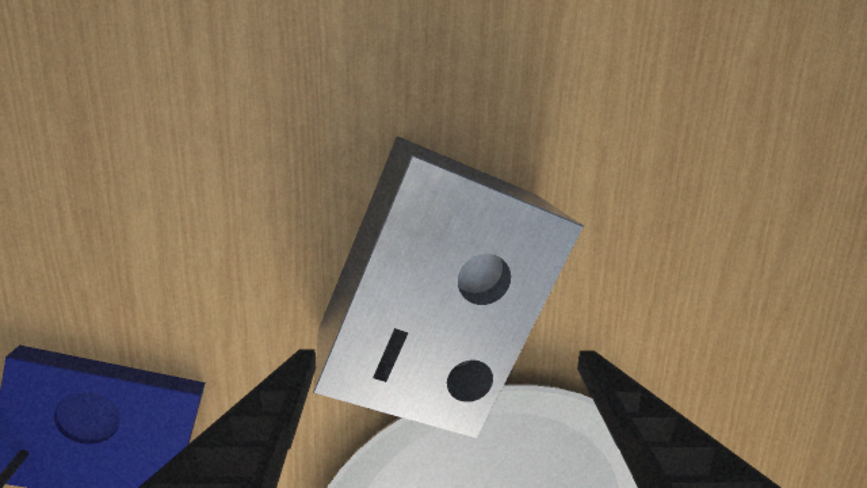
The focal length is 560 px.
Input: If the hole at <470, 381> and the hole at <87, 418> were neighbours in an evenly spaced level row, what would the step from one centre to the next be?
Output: 0.177 m
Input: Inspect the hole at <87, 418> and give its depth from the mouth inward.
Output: 0.003 m
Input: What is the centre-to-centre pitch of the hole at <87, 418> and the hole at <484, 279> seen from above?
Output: 0.196 m
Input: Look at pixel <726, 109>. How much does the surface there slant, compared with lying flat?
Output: 0 deg
